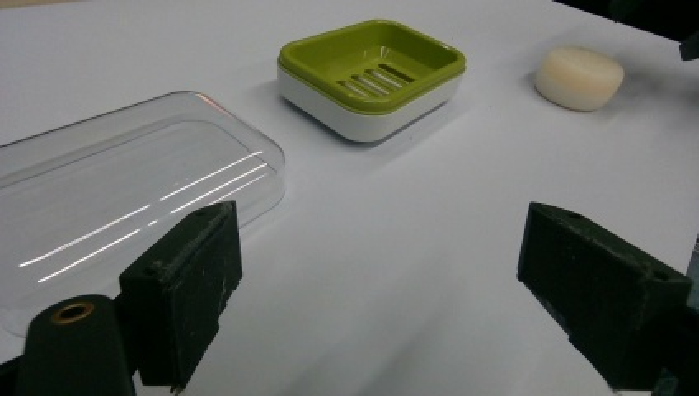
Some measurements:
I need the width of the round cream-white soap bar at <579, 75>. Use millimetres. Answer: 63mm
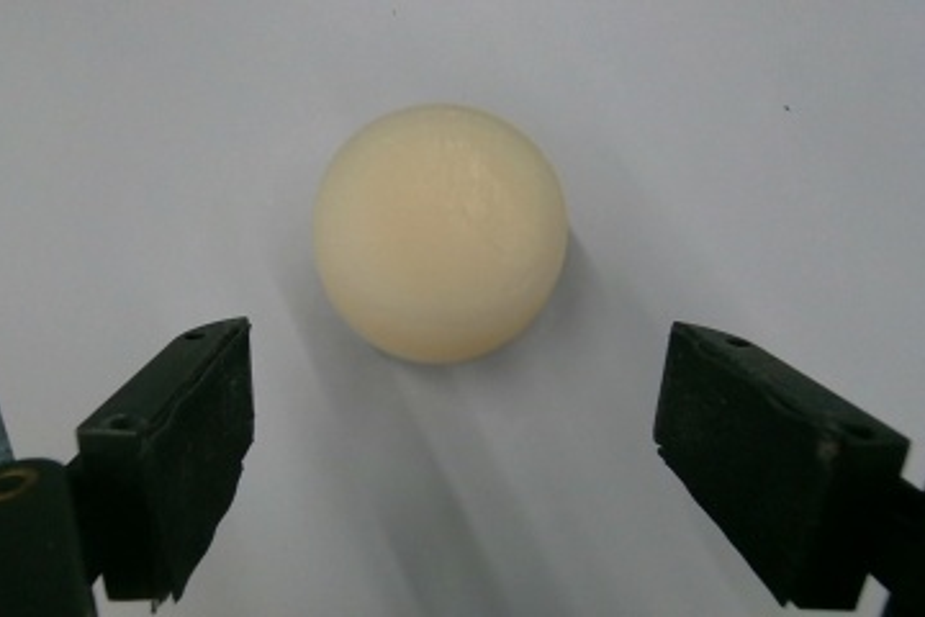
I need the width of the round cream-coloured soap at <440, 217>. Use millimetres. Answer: 61mm
